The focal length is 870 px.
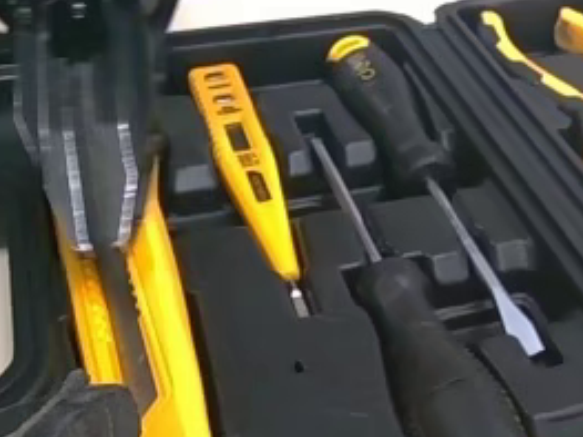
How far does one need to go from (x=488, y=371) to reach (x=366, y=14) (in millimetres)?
179

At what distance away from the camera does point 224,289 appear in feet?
0.781

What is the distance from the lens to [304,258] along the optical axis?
0.814ft

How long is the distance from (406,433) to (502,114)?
0.134m

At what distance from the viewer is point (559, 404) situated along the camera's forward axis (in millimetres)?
203

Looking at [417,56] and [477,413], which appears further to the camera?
[417,56]

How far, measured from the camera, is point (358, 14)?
1.131 feet

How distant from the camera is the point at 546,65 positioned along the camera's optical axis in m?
0.325

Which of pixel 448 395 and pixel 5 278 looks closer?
pixel 448 395

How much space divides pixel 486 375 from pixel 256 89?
0.558 ft

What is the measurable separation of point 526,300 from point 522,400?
0.131ft

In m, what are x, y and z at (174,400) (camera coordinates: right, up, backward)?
(-0.027, -0.043, -0.206)

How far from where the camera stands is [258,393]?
210 mm

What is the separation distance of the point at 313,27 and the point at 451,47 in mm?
52

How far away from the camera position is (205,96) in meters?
0.311

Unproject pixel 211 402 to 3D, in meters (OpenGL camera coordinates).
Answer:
(-0.019, -0.045, -0.212)

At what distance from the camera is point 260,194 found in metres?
0.269

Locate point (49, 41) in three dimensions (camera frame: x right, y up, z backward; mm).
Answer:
(-64, 47, -248)

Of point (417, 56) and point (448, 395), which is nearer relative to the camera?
point (448, 395)

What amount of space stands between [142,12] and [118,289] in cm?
7.8

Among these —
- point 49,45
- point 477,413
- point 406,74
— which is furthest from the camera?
point 406,74

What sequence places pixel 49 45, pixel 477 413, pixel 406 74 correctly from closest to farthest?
pixel 477 413, pixel 49 45, pixel 406 74

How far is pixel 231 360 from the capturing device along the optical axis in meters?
0.219
